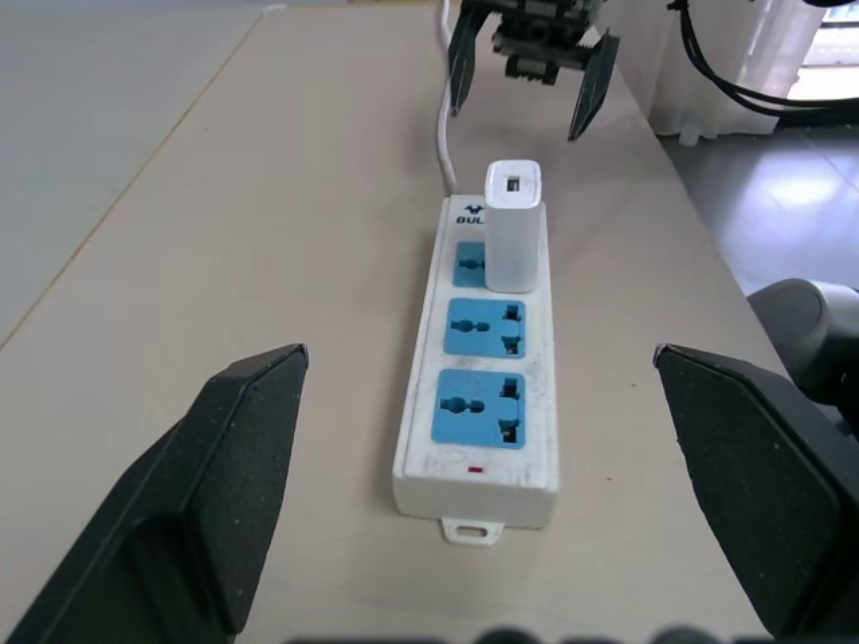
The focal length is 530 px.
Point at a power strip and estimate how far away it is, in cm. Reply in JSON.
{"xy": [475, 462], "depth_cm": 18.5}
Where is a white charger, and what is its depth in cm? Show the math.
Position in the image: (514, 184)
Opposite edges: (514, 160), (514, 291)
Apparent size = 291 - 160 = 131 px
Real size ≈ 5.8 cm
Distance from the camera = focal length × real size / apparent size = 530 × 5.8 / 131 = 23.5 cm
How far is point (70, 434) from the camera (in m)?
0.23
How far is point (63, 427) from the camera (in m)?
0.24
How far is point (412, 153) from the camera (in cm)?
39.1
